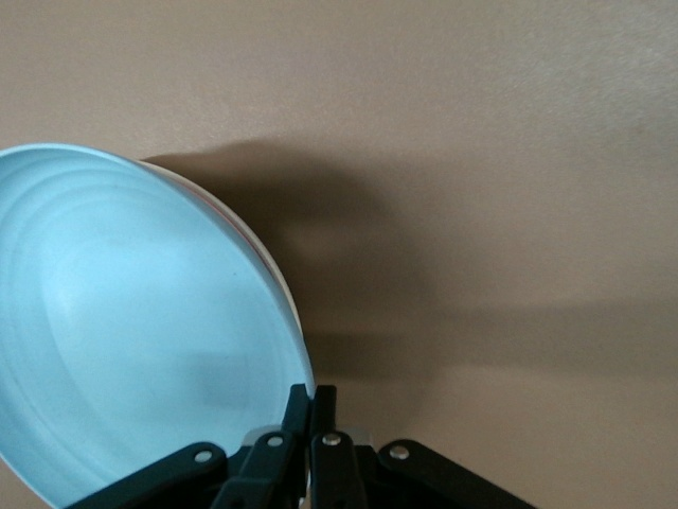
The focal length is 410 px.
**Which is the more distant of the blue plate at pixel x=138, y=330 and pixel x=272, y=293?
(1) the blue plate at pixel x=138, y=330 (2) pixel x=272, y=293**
(1) the blue plate at pixel x=138, y=330

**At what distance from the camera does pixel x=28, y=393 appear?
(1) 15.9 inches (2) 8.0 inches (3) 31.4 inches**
(2) 8.0 inches

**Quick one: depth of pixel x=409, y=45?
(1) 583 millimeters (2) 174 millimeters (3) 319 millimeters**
(2) 174 millimeters

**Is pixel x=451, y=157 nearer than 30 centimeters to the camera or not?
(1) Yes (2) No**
(1) Yes

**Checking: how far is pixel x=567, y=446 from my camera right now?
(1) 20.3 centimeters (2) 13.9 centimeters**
(1) 20.3 centimeters

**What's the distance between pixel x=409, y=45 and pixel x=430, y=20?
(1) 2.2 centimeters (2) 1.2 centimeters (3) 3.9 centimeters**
(2) 1.2 centimeters

